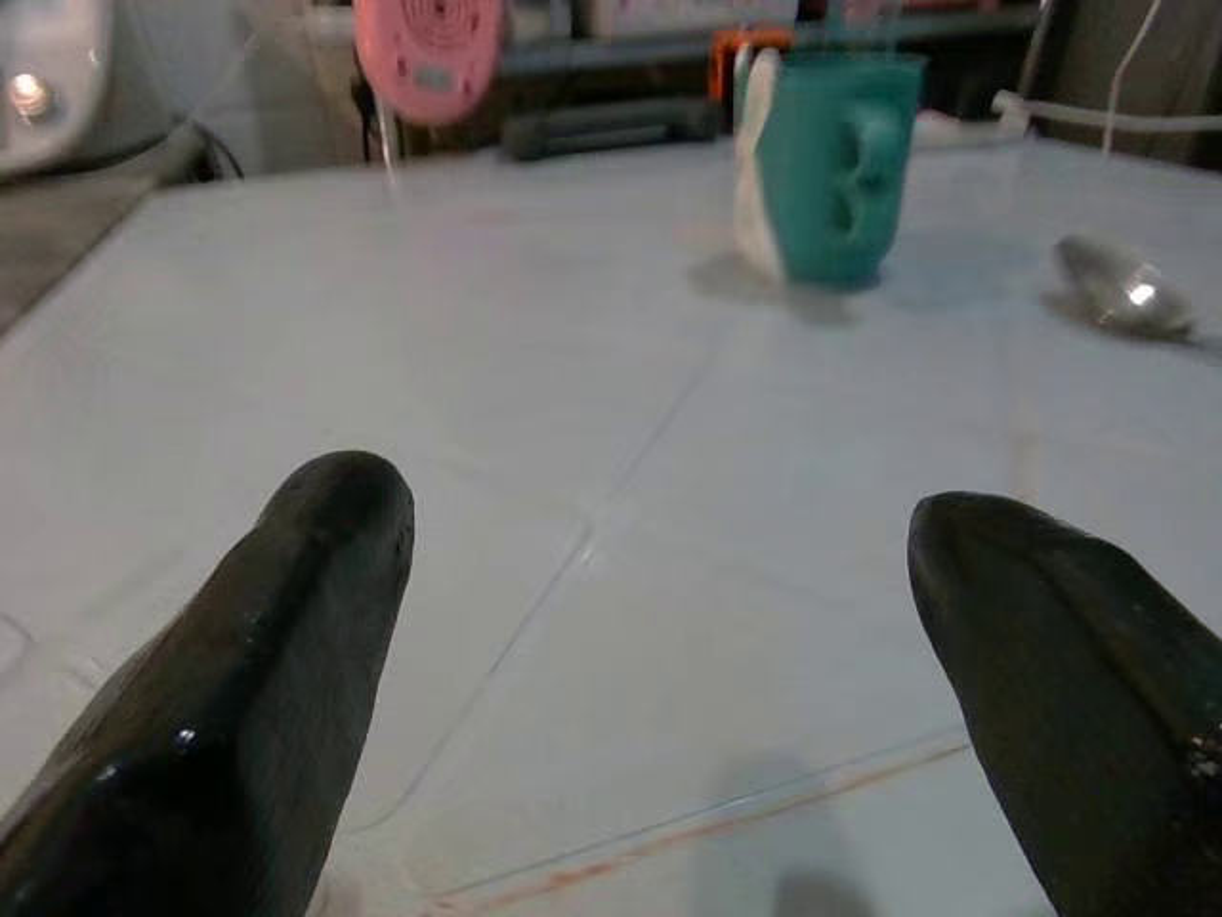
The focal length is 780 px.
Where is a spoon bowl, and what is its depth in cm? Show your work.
Position in the image: (1121, 291)
Opposite edges: (1103, 328), (1137, 260)
Apparent size = √((1137 - 1103)² + (328 - 260)²) = 76 px
Actual size ≈ 2.9 cm
Distance from the camera = focal length · actual size / apparent size = 780 · 2.9 / 76 = 29.8 cm
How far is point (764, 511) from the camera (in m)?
0.222
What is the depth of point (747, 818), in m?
0.141
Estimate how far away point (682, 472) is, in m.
0.240
